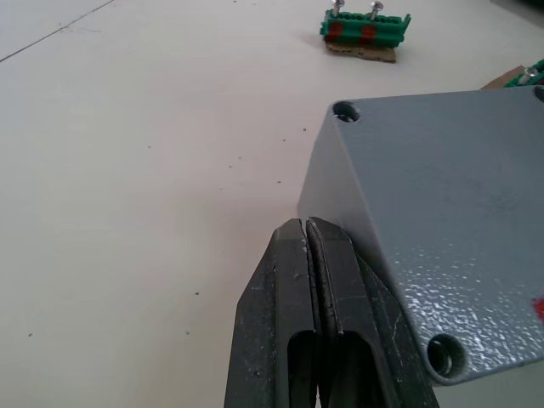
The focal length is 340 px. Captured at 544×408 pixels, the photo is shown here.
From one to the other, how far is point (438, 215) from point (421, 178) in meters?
0.010

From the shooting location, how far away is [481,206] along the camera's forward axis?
3.16 inches

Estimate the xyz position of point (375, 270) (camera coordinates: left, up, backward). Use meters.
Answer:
(-0.023, -0.015, -0.074)

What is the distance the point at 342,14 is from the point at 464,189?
0.464ft

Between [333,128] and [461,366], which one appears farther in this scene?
[333,128]

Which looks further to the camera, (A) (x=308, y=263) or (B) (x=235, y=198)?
(B) (x=235, y=198)

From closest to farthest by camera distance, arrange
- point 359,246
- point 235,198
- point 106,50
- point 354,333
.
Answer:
1. point 354,333
2. point 359,246
3. point 235,198
4. point 106,50

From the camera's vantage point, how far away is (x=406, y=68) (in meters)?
0.188

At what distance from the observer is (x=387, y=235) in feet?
0.241

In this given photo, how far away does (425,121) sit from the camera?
92 mm

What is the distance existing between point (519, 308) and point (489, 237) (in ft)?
0.053

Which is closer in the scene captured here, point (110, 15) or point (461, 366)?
point (461, 366)

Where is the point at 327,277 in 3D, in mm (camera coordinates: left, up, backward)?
(-12, -16, -70)

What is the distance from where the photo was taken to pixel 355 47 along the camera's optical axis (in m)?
0.189

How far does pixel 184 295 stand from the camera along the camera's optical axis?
11.0 cm

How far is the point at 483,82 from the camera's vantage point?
7.36 inches

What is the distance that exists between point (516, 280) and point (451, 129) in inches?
1.66

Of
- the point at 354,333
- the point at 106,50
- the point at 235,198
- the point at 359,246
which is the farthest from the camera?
the point at 106,50

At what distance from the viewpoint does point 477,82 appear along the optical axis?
0.187 metres

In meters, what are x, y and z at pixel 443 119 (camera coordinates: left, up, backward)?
(-0.048, 0.024, -0.093)

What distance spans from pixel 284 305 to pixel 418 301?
0.028 m

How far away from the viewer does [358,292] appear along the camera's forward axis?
6.7cm

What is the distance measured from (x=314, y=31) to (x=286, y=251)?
0.166m
